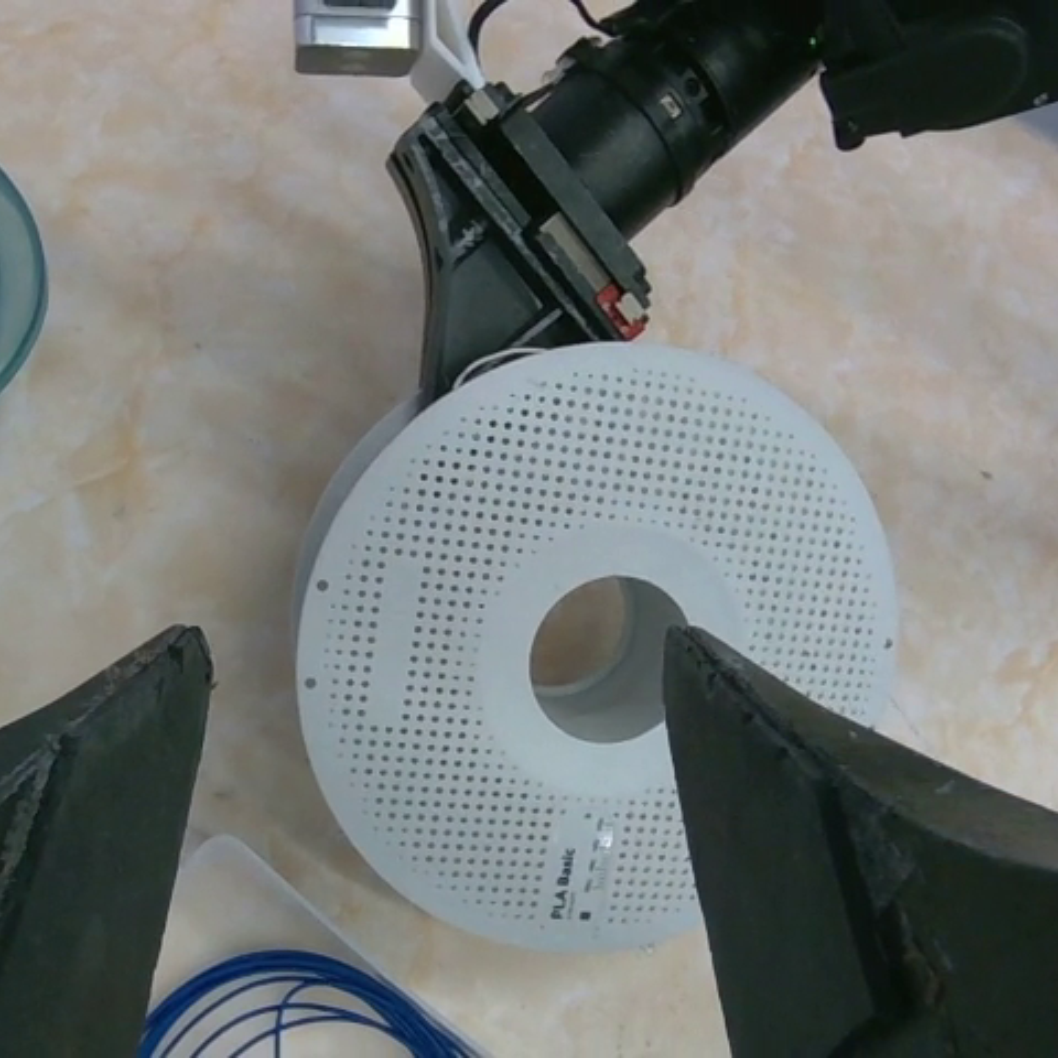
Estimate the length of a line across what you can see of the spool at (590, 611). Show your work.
Actual span ≈ 19.2 cm
Edge pixels: (371, 861), (781, 395)
Apparent span = √((781 - 371)² + (861 - 395)²) = 621 px
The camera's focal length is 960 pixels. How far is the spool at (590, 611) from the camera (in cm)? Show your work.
Distance from the camera = focal length × actual span / apparent span = 960 × 19.2 / 621 = 29.7 cm
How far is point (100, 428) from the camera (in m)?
0.406
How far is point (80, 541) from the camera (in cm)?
38.6
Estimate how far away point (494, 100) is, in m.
0.293
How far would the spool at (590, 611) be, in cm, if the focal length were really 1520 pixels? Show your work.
Distance from the camera = focal length × actual span / apparent span = 1520 × 19.2 / 621 = 47.0 cm
